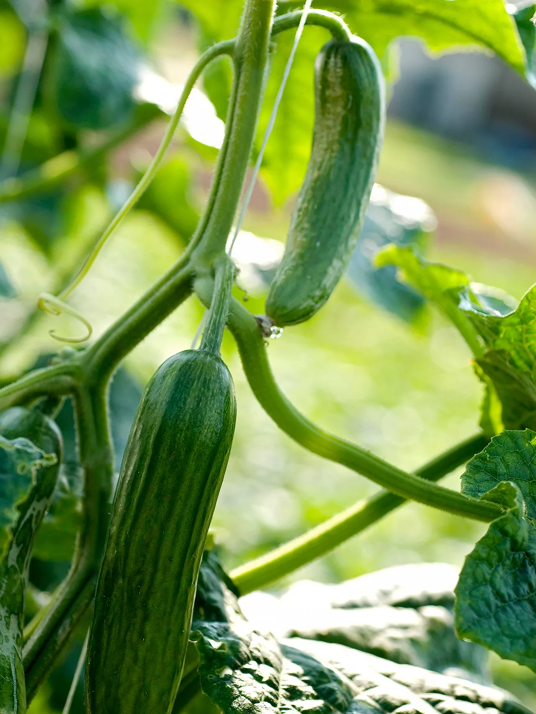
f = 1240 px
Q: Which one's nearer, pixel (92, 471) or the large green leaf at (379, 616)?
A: pixel (92, 471)
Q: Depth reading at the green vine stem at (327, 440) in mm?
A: approx. 510 mm
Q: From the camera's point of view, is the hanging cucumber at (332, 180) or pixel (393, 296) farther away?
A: pixel (393, 296)
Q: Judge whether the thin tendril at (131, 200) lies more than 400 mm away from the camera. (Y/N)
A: Y
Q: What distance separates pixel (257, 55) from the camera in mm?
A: approx. 495 mm
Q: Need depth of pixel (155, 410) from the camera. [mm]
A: approx. 453 mm
